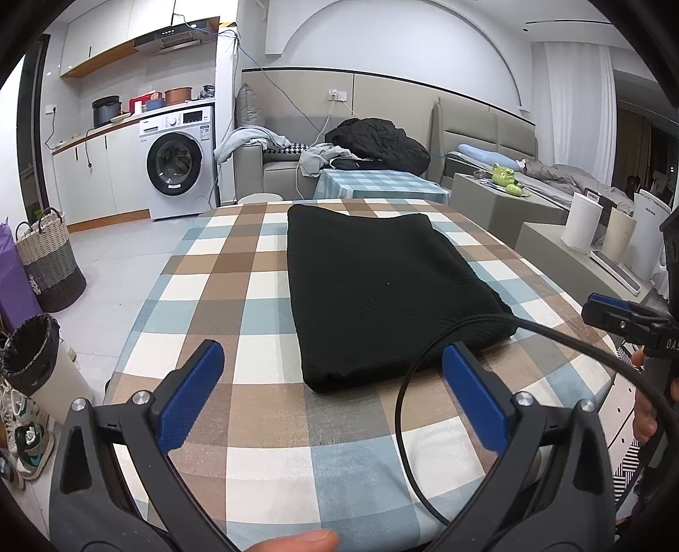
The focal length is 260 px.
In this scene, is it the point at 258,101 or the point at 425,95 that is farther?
the point at 425,95

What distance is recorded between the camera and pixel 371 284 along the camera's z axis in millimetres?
359

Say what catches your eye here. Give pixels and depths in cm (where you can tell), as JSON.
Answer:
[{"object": "black knitted garment", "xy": [382, 289], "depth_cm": 35.0}, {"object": "bin", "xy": [30, 361]}, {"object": "woven basket", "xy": [46, 263]}, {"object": "black cable", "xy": [399, 409]}, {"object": "checked tablecloth", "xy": [221, 263], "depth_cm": 42.5}]

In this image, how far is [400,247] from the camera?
1.477ft

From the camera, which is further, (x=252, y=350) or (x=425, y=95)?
(x=425, y=95)

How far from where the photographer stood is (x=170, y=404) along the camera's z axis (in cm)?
6.6

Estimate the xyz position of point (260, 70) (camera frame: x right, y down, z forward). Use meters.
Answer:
(-0.759, -2.099, 2.115)

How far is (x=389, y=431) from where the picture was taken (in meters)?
0.197

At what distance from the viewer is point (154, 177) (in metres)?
1.810

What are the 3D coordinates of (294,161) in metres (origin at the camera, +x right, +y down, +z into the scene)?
(-0.306, -0.873, 1.995)

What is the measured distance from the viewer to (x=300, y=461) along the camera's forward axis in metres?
0.171

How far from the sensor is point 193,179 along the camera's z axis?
1.878 meters

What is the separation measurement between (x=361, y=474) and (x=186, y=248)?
19.18 inches

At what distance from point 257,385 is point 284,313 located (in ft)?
0.371

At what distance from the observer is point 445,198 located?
4.562 ft

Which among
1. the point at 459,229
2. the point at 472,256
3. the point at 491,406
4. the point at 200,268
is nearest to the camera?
the point at 491,406

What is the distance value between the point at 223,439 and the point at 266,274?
10.41 inches

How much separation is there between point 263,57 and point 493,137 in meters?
3.099
